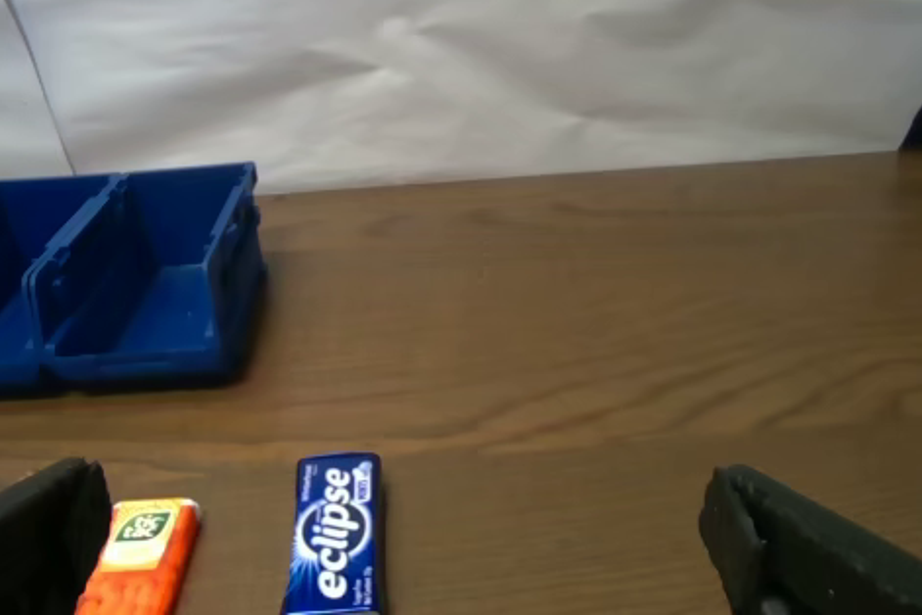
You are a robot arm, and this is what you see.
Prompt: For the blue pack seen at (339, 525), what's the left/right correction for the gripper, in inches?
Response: left: 1.3

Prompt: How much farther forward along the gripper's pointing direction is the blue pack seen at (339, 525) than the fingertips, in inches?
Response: 4.3

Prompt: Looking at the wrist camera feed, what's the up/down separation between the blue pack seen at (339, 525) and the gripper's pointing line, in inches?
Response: down: 5.7

